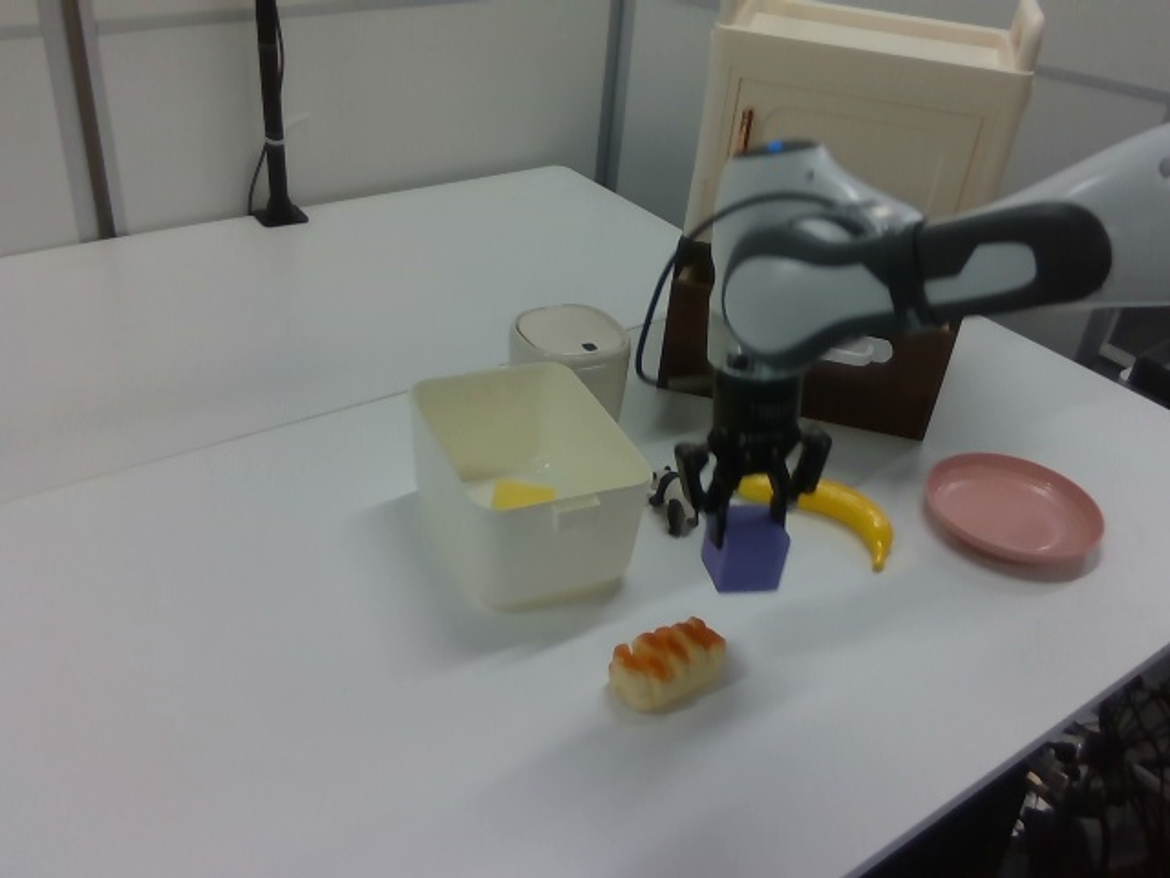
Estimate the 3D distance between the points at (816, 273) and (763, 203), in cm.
13.2
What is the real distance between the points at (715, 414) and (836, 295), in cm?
24.4
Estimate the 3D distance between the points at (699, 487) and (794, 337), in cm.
24.5
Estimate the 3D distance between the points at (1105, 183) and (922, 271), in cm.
10.9
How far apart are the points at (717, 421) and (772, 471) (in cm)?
7.3
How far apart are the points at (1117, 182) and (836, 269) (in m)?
0.168
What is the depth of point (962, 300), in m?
0.671
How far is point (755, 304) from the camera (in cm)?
74.8
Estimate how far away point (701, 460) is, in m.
0.956
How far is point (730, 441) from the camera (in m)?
0.948
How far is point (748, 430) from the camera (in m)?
0.923
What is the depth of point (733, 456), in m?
0.955
